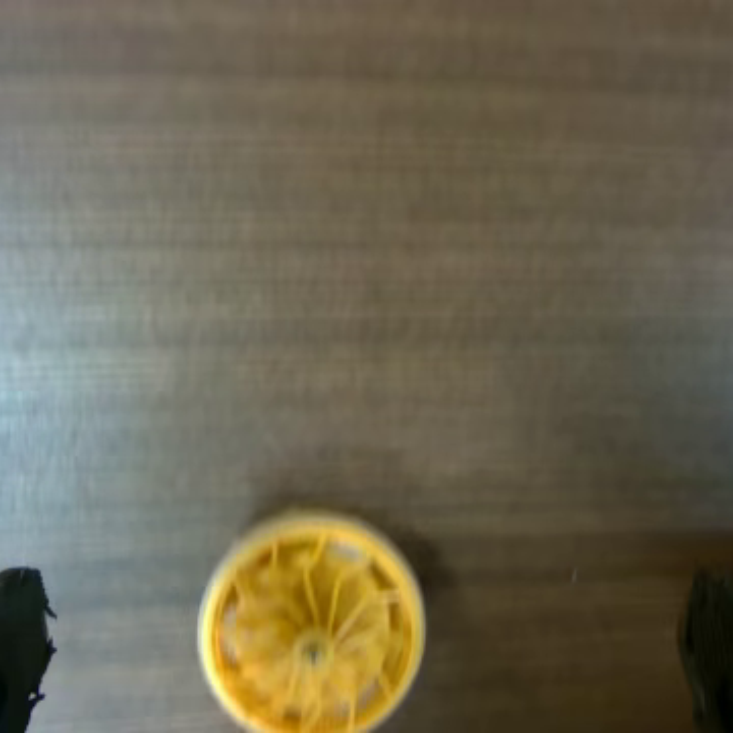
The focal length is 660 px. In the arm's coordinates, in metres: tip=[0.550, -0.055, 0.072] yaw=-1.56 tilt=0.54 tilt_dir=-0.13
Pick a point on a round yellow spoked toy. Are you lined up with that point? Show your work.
Round yellow spoked toy: at (314, 611)
Going straight down, the gripper lands at: (342, 535)
Gap right in the picture ≈ -0.006 m
Gap up in the picture ≈ -0.016 m
Picture right, in the arm's axes = (cos(yaw), sin(yaw)) = (cos(-1.56), sin(-1.56)) = (0.011, -1.000)
Picture up, in the arm's axes = (-sin(yaw), cos(yaw)) = (1.000, 0.011)
Move = gap right × picture right + gap up × picture up = -0.006 × (0.011, -1.000) + (-0.016) × (1.000, 0.011) = (-0.016, 0.006) m
Goal = tip + move = (0.550, -0.055) + (-0.016, 0.006) = (0.534, -0.049) m
Length of the move = √((-0.016)² + 0.006²) = 0.017 m
Lined up (within 0.02 m)? 0.017 < 0.02, so yes
